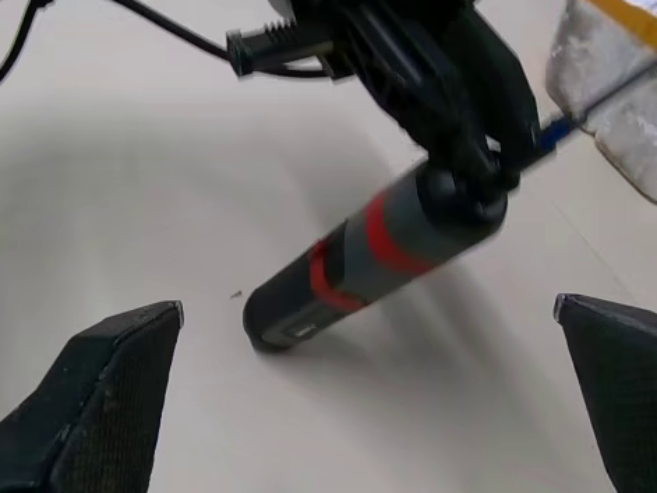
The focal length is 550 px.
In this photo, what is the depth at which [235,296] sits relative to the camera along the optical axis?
304 mm

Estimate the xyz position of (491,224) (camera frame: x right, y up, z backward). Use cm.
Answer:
(4.9, 0.7, -16.7)

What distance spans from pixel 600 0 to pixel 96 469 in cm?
45.6

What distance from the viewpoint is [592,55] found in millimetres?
425

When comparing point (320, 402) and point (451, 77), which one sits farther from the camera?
point (320, 402)

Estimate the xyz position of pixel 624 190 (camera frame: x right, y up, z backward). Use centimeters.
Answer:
(21.9, 4.1, -40.8)

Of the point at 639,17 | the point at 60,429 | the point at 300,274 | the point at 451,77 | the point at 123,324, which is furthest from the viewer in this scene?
the point at 639,17

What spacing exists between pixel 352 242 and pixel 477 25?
0.083 m

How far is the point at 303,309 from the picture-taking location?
0.783ft

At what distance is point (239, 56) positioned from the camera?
193 mm

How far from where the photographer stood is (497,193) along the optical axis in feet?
0.527

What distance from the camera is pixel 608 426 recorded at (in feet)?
0.272

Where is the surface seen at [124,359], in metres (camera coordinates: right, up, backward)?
(-0.028, -0.015, -0.073)

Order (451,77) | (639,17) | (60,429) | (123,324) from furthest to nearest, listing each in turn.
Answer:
(639,17) > (451,77) > (123,324) > (60,429)

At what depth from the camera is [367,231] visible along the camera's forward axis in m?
0.195

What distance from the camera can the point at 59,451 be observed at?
0.188ft

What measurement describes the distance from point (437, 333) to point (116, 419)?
25.1 centimetres

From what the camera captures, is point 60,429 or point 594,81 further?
point 594,81

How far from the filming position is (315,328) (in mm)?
250

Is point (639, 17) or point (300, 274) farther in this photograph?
point (639, 17)

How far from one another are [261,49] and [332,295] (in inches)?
3.84

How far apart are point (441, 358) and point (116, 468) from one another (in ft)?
0.793

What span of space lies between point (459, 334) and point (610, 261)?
137 mm
